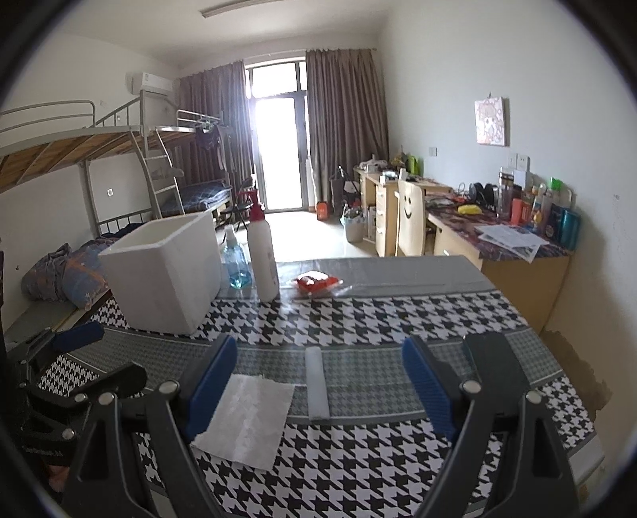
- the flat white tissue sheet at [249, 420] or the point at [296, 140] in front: flat white tissue sheet at [249, 420]
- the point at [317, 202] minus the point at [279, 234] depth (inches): 23.0
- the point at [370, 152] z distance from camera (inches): 132.4
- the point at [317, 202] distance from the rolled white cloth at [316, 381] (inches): 139.8
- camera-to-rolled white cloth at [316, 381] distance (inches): 10.6
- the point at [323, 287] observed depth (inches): 17.0
